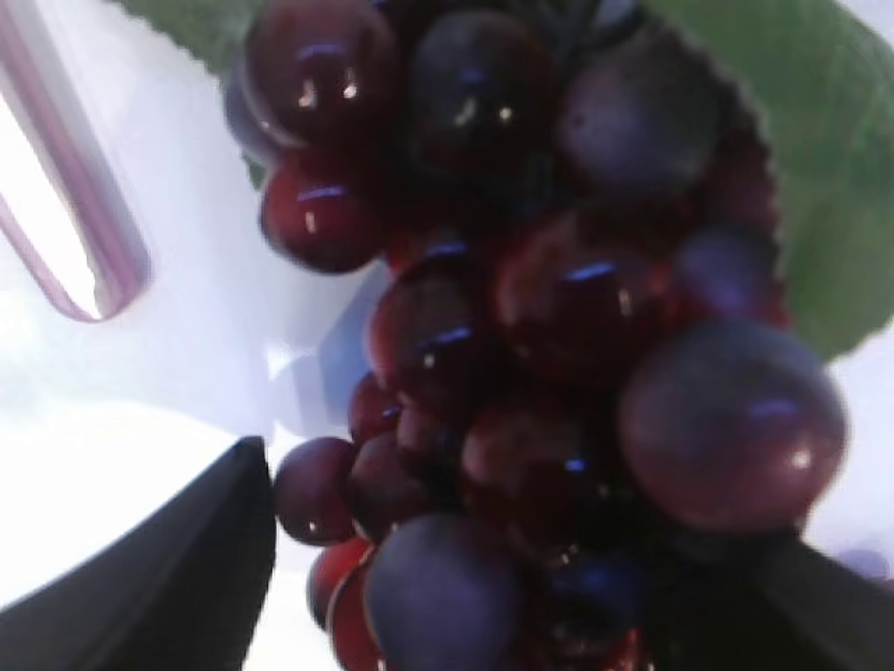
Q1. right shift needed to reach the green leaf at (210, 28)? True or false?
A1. false

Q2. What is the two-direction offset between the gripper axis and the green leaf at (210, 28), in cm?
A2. 3.3 left, then 6.9 up

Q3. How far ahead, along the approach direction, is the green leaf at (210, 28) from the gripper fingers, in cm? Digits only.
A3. 0.7

